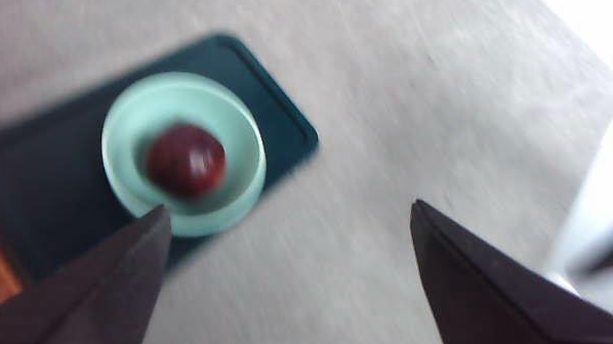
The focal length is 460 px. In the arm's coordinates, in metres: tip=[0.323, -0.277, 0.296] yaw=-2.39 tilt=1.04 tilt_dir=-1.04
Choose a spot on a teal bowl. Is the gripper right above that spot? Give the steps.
Teal bowl: pixel (165, 98)
Spot straight below the gripper: below the image
Error right in the image ≈ -0.033 m
Error up in the image ≈ 0.188 m
Image right, in the arm's axes = (cos(yaw), sin(yaw)) = (cos(-2.39), sin(-2.39)) = (-0.731, -0.683)
Image up, in the arm's axes = (-sin(yaw), cos(yaw)) = (0.683, -0.731)
Move = error right * image right + error up * image up = -0.033 * (-0.731, -0.683) + 0.188 * (0.683, -0.731) = (0.153, -0.115) m
Goal = tip + move = (0.323, -0.277) + (0.153, -0.115) = (0.476, -0.392) m
Length of the move = sqrt(0.153^2 + (-0.115)^2) = 0.191 m
Lined up (within 0.02 m)? 0.191 >= 0.02, so no
